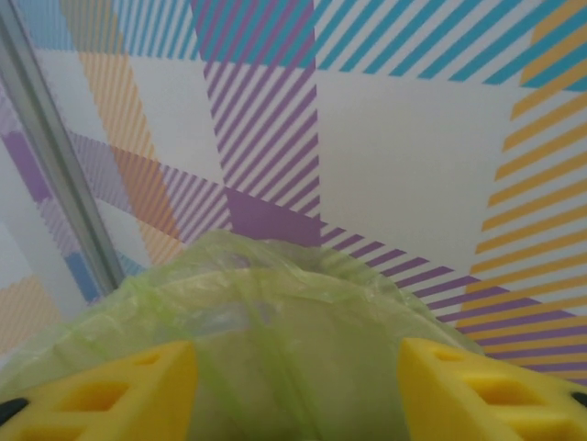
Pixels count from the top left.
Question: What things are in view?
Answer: There is a see-through green plastic bag or liner, a white surface with a striped plaid pattern, a grey metal-looking strip and two yellow gripper fingers.

Question: how far past the lime-green bin at (275, 303) is the post at (55, 156), depth-wise
Measure in centimeters. Just the number.
Answer: 17.7

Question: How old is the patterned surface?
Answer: I can't tell its age from the photo.

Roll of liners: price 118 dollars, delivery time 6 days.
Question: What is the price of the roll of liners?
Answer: 118 dollars.

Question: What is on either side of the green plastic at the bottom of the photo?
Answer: The yellow gripper fingers.

Question: For my depth test, please say which of the spot at pixel (23, 307) and the spot at pixel (348, 288) is the farther object.
Answer: spot at pixel (23, 307)

